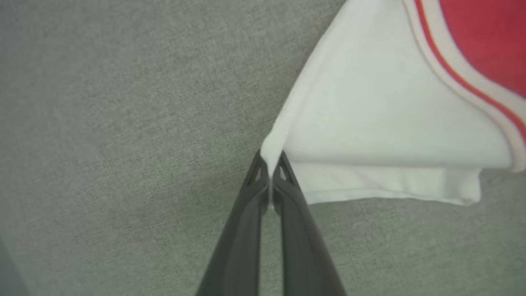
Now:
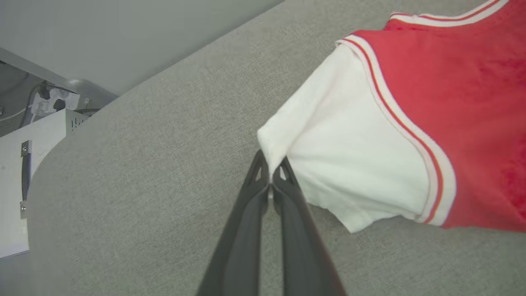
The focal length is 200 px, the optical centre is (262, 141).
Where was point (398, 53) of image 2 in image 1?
out of view
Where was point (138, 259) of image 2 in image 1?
[88, 121]
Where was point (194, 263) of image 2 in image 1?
[172, 130]
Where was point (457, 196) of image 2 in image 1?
out of view
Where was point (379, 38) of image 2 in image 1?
out of view
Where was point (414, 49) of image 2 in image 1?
out of view
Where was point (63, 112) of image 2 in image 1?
out of view
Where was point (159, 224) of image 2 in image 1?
[118, 69]
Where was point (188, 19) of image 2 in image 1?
out of view
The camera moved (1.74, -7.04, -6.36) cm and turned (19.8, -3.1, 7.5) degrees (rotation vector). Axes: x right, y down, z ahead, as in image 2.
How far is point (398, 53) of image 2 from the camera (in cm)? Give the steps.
Match in image 1: out of view, so can't triangulate
Depth by eye: about 16.3 cm
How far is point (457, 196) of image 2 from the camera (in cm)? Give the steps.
Match in image 1: out of view, so can't triangulate
Depth by eye: about 12.2 cm
